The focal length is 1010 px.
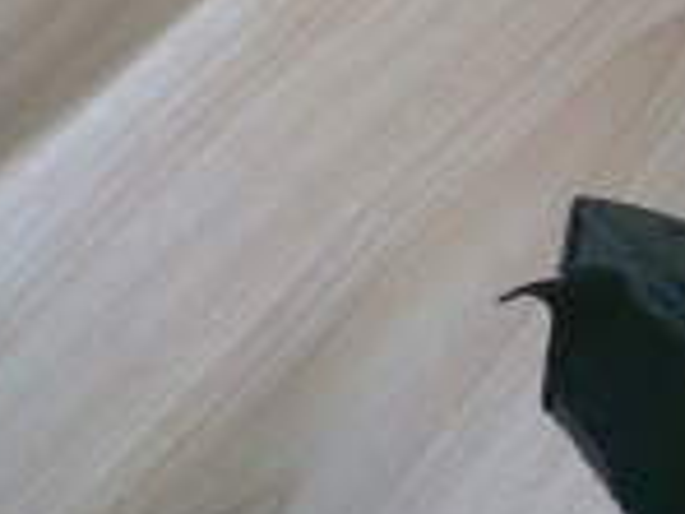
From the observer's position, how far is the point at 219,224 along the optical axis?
0.181 meters

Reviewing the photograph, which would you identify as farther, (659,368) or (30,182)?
(30,182)

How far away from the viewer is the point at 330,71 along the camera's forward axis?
203 millimetres

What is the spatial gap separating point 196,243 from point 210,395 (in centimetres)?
2.9

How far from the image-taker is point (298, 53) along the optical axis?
204 mm

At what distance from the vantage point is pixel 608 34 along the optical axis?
8.95 inches

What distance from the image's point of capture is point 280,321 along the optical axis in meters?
0.175

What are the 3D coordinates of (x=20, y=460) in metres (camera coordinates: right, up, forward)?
(-0.051, -0.032, 0.152)

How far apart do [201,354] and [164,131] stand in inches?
1.77

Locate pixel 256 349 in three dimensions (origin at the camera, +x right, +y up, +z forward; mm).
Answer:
(-15, -16, 171)

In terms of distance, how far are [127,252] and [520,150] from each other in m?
0.082

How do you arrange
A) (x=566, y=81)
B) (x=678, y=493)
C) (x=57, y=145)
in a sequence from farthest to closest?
(x=566, y=81) → (x=57, y=145) → (x=678, y=493)

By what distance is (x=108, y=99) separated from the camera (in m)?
0.187

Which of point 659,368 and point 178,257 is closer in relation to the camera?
point 659,368

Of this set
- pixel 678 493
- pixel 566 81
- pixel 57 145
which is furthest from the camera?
pixel 566 81

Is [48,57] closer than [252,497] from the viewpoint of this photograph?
No

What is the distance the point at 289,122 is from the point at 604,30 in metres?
0.077

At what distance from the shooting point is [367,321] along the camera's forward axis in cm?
18.0

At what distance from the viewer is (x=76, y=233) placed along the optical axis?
6.78 inches

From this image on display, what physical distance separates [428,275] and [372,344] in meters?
0.018

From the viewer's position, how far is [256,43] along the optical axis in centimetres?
20.2

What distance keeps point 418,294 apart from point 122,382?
56mm

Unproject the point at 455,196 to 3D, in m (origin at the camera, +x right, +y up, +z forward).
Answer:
(0.021, 0.011, 0.197)
